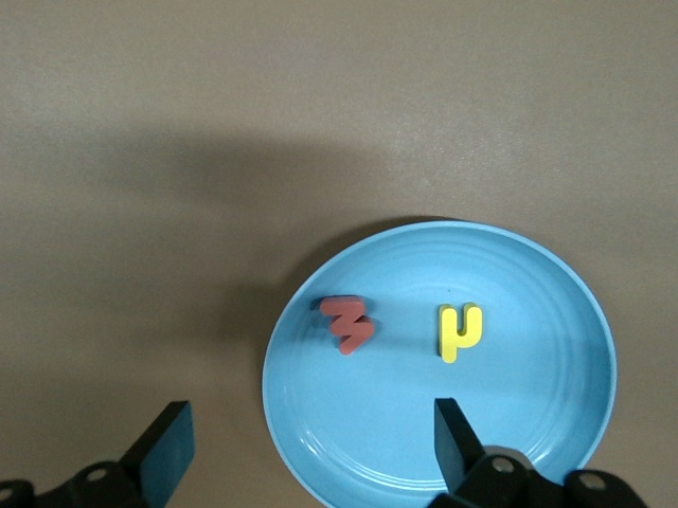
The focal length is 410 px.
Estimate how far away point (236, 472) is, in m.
0.269
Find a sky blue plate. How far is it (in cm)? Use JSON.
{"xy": [509, 423], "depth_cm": 25.0}
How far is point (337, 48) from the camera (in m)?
0.213
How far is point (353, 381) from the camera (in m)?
0.248
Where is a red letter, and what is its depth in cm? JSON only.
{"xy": [348, 324], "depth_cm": 23.4}
